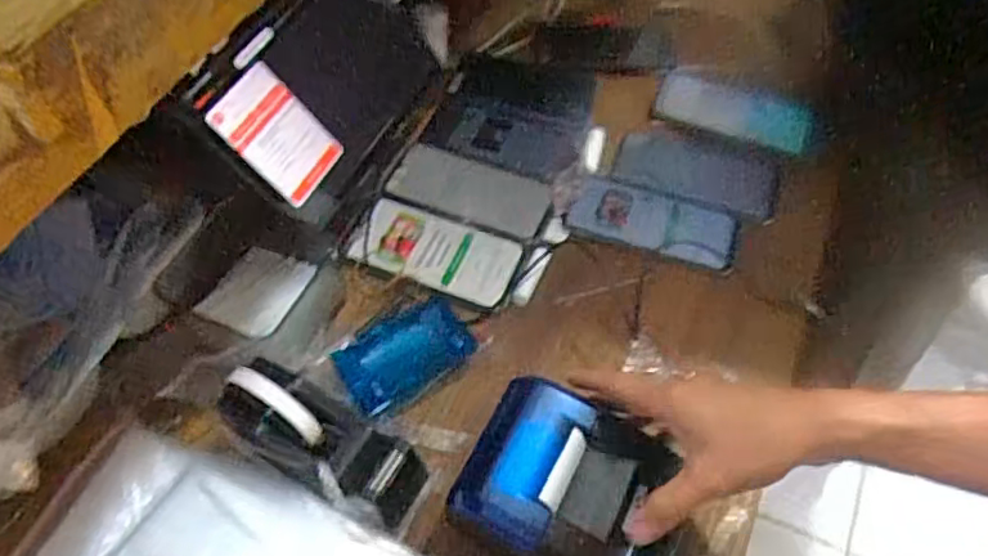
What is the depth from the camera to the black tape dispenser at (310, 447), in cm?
53.6
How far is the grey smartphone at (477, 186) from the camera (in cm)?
73.5
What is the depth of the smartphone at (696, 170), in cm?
75.6
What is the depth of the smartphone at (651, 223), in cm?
71.5
